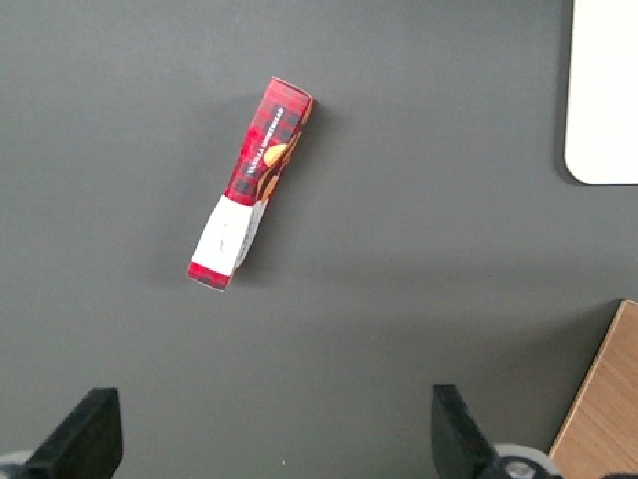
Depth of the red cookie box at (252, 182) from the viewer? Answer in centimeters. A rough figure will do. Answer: 50 centimeters
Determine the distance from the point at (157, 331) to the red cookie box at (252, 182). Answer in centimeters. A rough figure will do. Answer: 25 centimeters
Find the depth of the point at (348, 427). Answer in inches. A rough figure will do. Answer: 26 inches
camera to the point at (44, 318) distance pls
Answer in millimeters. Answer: 635 millimeters
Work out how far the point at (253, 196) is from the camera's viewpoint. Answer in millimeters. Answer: 510 millimeters
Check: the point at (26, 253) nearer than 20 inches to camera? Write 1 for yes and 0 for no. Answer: 0
